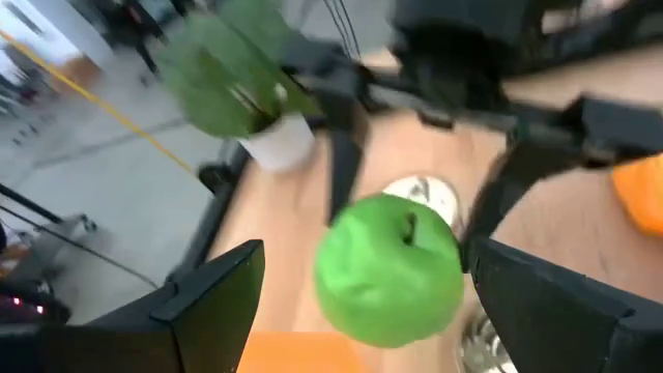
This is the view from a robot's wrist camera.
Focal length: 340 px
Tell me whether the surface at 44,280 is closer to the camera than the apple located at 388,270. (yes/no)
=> no
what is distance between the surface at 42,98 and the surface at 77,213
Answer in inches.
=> The distance is about 158.7 inches.
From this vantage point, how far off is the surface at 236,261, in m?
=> I'd say 0.086 metres.
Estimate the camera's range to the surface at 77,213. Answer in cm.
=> It's about 251.6 centimetres away.
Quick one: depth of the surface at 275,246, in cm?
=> About 41.2 centimetres.
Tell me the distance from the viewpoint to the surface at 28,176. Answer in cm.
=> Roughly 378.9 centimetres from the viewpoint.
